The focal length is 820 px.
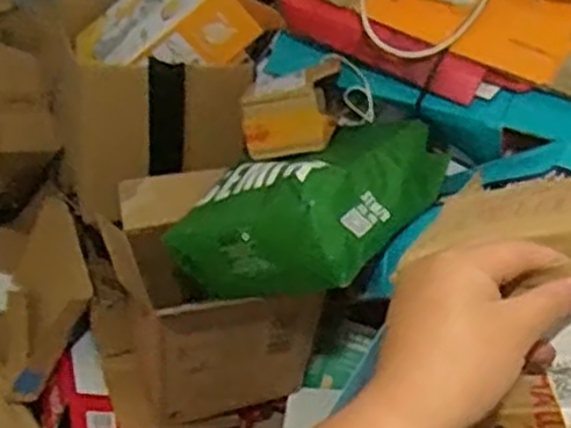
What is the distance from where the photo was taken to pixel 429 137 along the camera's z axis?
111.4 centimetres

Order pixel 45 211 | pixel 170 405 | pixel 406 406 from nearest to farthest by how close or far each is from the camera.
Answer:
1. pixel 406 406
2. pixel 170 405
3. pixel 45 211

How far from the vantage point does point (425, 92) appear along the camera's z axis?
1106mm

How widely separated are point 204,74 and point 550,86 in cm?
51.3

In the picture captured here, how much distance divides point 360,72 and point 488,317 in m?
0.857

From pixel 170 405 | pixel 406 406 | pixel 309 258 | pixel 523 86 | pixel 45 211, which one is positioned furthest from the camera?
pixel 45 211

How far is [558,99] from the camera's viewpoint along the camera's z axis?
1.062m

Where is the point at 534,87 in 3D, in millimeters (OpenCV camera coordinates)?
(328, -166, 1072)

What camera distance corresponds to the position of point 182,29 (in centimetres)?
124.5

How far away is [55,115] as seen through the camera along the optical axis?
165.7cm

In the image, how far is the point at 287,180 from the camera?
3.128ft

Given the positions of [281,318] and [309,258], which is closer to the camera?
[309,258]

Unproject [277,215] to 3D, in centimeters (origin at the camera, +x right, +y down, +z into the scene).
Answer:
(-0.7, 0.2, 95.4)

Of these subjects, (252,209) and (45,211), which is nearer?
(252,209)

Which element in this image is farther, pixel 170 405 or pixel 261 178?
pixel 170 405

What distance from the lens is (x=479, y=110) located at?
1091mm

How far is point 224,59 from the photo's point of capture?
1.265m

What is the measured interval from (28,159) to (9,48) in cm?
19.9

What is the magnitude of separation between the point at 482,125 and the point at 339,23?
0.239 meters

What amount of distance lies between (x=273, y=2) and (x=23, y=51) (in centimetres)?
54.5

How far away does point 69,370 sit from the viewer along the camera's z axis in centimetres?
127.8

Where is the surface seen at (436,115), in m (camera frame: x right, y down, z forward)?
(0.204, -0.132, 1.102)

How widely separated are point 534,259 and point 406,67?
79.3cm
